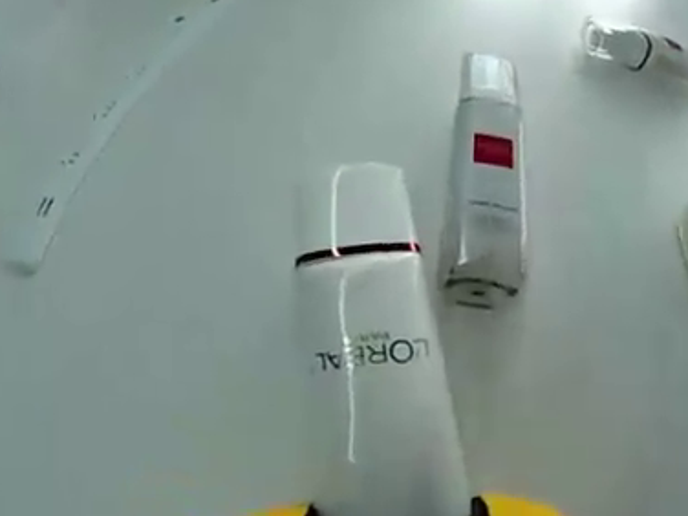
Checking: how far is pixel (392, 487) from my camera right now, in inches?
Roughly 3.5 inches
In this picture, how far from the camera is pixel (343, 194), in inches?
Roughly 4.9 inches
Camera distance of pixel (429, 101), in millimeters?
Roughly 187 millimeters
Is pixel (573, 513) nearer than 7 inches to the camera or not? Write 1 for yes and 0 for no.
1
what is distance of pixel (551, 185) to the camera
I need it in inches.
Roughly 6.2 inches
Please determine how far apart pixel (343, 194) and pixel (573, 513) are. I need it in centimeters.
Roughly 13.9 centimeters
